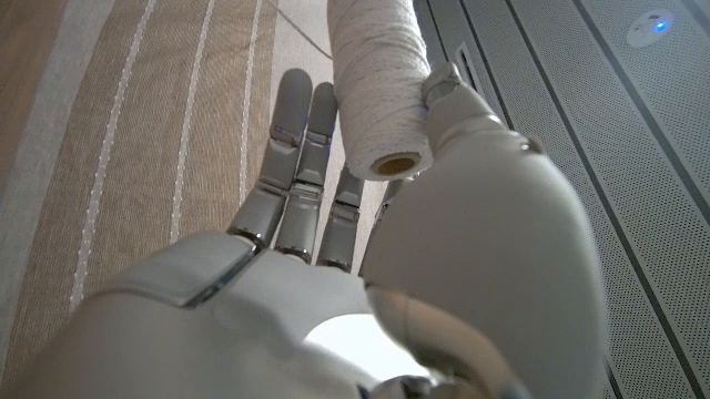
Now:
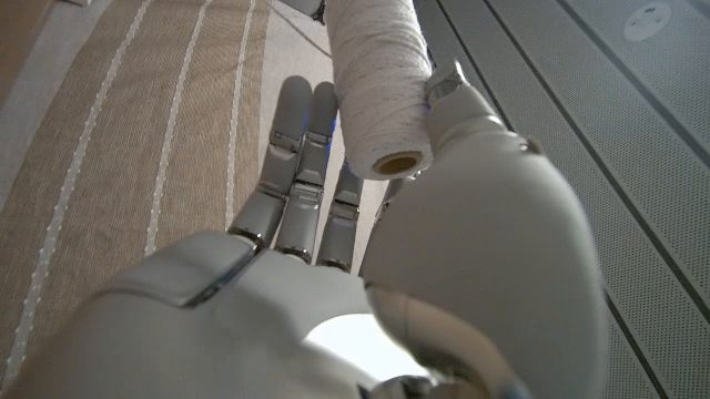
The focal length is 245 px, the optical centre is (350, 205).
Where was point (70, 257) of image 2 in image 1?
[111, 218]
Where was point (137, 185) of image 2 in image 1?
[162, 158]
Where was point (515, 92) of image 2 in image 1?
[517, 85]
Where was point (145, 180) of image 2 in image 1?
[169, 153]
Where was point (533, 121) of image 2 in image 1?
[534, 117]
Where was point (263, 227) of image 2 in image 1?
on the gripper
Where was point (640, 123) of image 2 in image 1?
[627, 128]
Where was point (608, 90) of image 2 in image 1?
[603, 93]
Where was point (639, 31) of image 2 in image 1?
[641, 36]
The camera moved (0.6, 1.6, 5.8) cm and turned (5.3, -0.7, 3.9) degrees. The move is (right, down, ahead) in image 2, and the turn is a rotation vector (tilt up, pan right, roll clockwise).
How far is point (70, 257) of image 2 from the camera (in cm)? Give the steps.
In image 1: (111, 218)
Lens distortion: small
With the camera's turn undone = (111, 218) rotated by (-5.3, 0.7, -3.9) degrees = (116, 257)
Parallax in x = 116 - 70 = 46 px
Pixels from centre = 116 - 350 = -234 px
Depth = (focal length * move right - pixels from centre * move ahead) / parallax = (245 * 0.6 - (-234) * 5.8) / 46 = (147 - (-1357.2)) / 46 = 1504.2 / 46 = 32.7 cm
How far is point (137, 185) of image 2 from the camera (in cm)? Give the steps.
In image 1: (162, 158)
Lens distortion: small
With the camera's turn undone = (162, 158) rotated by (-5.3, 0.7, -3.9) degrees = (167, 194)
Parallax in x = 167 - 137 = 30 px
Pixels from centre = 167 - 350 = -183 px
Depth = (focal length * move right - pixels from centre * move ahead) / parallax = (245 * 0.6 - (-183) * 5.8) / 30 = (147 - (-1061.4)) / 30 = 1208.4 / 30 = 40.3 cm
